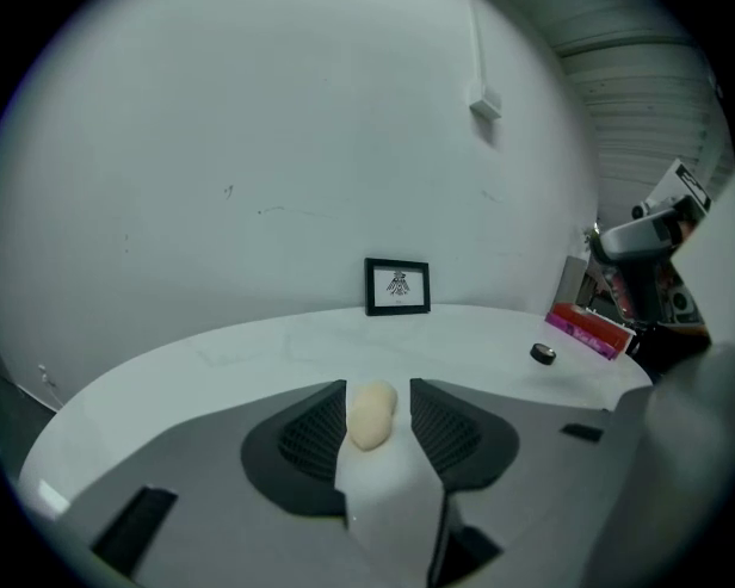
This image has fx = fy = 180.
Operator: Who is nearer to the camera, the spot at pixel <317, 259> or the spot at pixel <516, 230>?
Robot: spot at pixel <317, 259>
Operator: Camera-to-spot at pixel <302, 134> range? I need it in centimeters. Digits only.
Robot: 24
Operator: Estimate depth: the spot at pixel <418, 413>. I need it in centimeters. Digits only.
Robot: 8
Operator: Estimate the camera's range to the spot at pixel <519, 301>. I need it in centimeters. Digits only.
Robot: 63
Operator: What's the as-the-crow-flies distance from the spot at pixel <302, 134> to the spot at pixel <418, 413>? I need it in centimeters. Digits only.
Robot: 40
